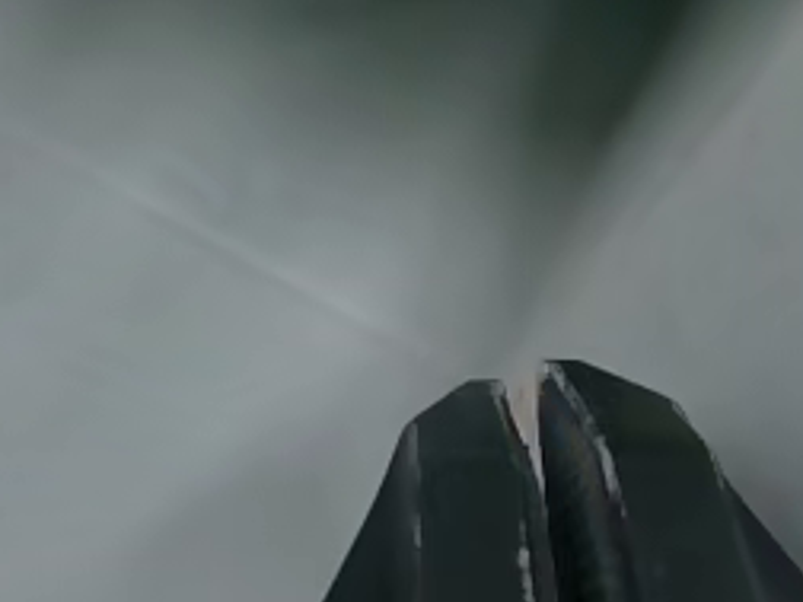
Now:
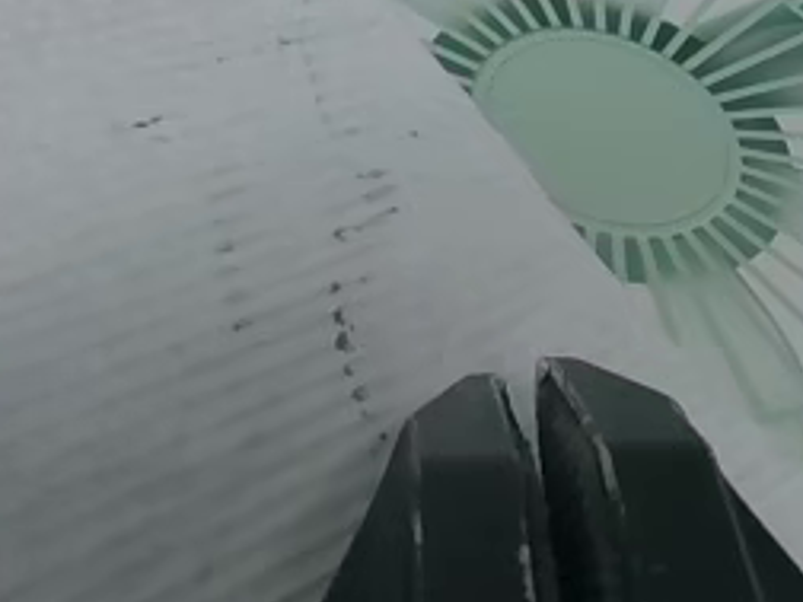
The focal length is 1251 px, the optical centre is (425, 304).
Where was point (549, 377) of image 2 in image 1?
on the gripper
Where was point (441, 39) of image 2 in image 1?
out of view
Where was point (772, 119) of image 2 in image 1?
out of view
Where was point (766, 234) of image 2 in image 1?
out of view
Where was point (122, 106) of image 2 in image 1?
out of view
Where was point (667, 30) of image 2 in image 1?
out of view
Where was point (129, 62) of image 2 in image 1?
out of view
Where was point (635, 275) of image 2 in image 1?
out of view
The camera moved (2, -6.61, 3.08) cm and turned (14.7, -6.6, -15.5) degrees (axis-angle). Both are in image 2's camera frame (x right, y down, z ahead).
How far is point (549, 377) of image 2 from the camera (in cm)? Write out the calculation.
Match in image 1: it moves with the camera, so can't triangulate
Depth ≈ 9.6 cm
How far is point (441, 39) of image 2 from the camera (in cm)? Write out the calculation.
Match in image 1: out of view, so can't triangulate
Depth ≈ 14.3 cm
